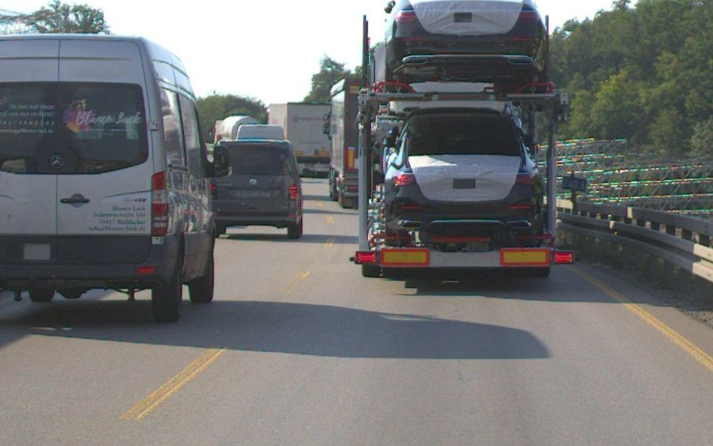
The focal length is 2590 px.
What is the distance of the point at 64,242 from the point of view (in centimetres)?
2257

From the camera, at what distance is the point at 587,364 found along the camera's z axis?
19.0 metres

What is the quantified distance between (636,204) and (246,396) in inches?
978

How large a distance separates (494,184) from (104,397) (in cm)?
1333

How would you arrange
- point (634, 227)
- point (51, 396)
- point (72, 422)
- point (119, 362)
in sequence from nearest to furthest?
point (72, 422) → point (51, 396) → point (119, 362) → point (634, 227)

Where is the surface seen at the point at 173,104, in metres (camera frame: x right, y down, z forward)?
(-1.59, -1.03, 22.68)

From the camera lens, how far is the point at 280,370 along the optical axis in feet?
60.5

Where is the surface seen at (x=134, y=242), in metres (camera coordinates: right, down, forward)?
(-1.92, 0.17, 22.63)

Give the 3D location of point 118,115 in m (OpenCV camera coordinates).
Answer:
(-2.06, -0.93, 22.57)

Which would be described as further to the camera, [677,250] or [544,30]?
[677,250]

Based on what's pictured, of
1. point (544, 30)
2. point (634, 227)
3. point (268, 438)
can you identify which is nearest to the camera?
point (268, 438)

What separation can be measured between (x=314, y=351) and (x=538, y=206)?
9.50 m

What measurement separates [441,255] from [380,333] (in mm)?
7248

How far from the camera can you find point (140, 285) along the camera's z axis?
2373 cm

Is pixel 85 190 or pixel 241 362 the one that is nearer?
pixel 241 362

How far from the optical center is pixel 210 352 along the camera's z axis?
2007cm

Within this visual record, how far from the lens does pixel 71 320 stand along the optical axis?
24228mm

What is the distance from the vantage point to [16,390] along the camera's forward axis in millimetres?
16774

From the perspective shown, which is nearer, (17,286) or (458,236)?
(17,286)

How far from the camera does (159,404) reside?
1575 cm

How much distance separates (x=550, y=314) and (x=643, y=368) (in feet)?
21.4

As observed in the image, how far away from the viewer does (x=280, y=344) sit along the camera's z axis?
69.1 feet

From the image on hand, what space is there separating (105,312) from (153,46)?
3612mm
